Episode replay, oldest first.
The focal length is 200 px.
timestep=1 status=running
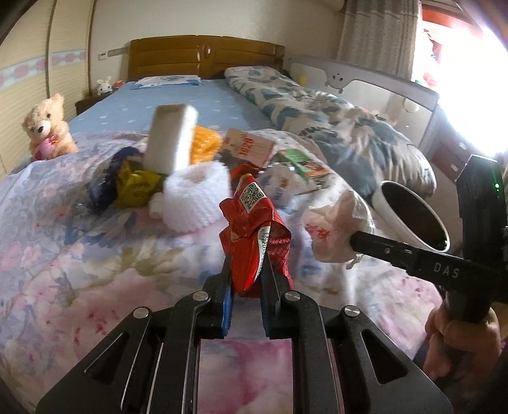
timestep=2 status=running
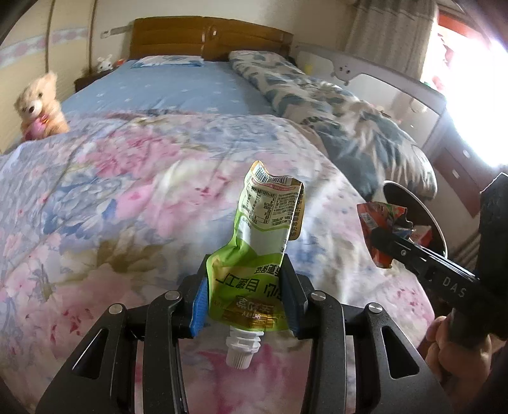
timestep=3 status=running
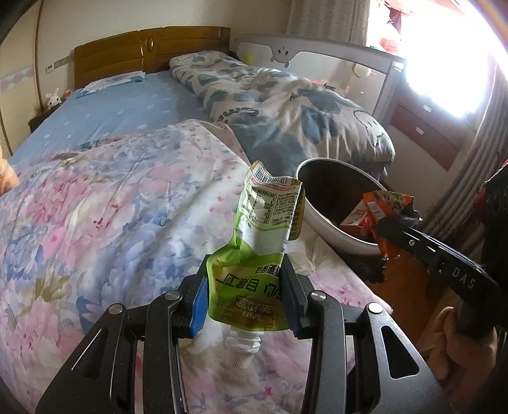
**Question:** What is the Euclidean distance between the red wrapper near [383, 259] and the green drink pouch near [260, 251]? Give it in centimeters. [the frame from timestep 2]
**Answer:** 12.4 cm

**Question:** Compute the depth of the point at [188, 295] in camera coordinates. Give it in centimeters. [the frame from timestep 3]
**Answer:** 7.9 cm

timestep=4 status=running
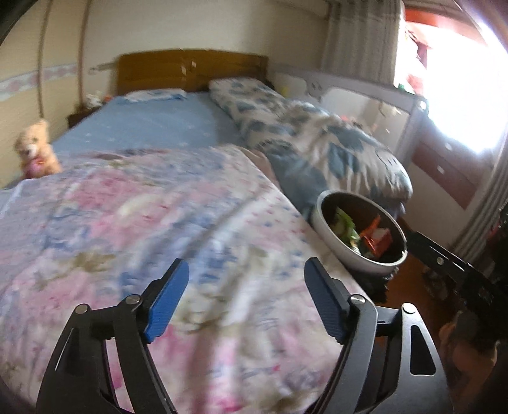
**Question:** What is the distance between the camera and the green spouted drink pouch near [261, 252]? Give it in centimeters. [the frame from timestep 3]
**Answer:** 11.2 cm

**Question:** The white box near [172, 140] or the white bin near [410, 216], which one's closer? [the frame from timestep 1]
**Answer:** the white box

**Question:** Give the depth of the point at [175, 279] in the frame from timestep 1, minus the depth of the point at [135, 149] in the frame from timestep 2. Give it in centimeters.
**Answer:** -9.8 cm

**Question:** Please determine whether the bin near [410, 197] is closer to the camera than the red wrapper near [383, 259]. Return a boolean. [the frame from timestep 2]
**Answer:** false

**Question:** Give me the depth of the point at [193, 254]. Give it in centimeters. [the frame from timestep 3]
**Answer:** 19.3 cm

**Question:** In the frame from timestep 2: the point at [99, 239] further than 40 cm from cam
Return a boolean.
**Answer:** false

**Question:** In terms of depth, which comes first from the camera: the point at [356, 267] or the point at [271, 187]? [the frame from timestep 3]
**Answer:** the point at [271, 187]

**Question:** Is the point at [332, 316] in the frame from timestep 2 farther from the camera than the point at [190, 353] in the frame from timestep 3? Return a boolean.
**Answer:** false

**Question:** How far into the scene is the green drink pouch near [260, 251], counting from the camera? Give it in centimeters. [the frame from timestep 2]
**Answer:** 11.3 cm

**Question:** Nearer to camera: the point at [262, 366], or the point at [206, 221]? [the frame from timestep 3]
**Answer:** the point at [262, 366]

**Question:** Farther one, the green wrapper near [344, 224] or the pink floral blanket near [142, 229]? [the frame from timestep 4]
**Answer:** the green wrapper

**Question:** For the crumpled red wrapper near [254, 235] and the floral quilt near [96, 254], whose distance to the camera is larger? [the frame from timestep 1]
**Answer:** the floral quilt

